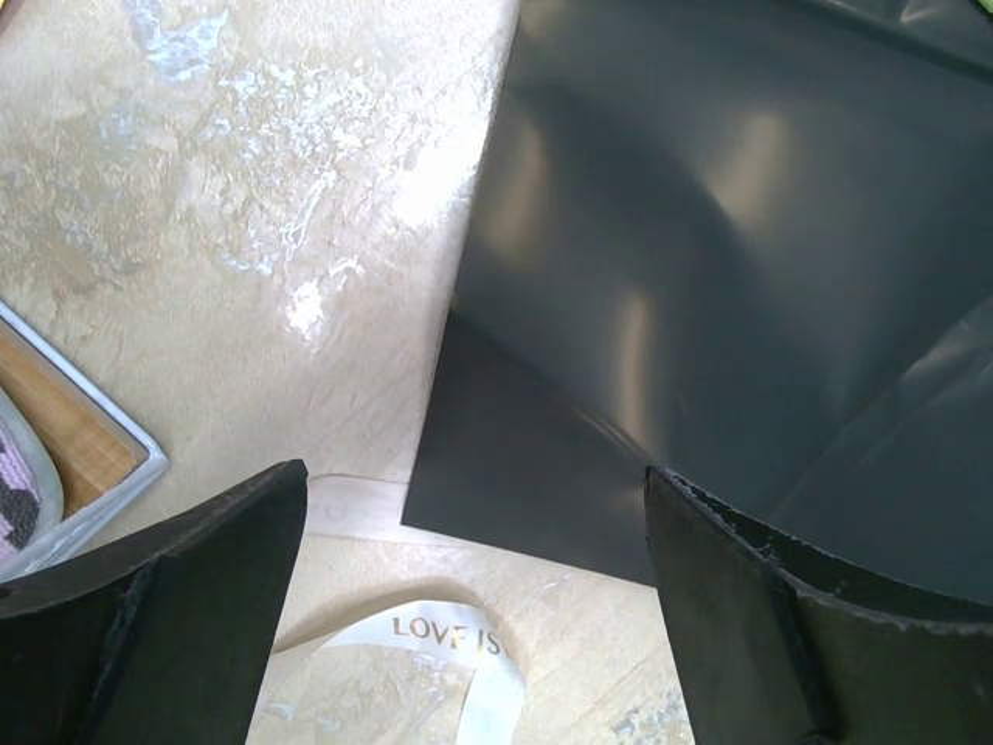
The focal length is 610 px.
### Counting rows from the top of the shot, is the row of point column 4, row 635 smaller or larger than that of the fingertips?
Larger.

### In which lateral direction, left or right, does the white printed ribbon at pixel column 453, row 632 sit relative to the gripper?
Left.

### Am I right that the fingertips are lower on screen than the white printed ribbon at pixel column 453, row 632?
No.

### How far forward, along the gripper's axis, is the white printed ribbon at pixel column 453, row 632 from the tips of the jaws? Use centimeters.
0.9 cm.

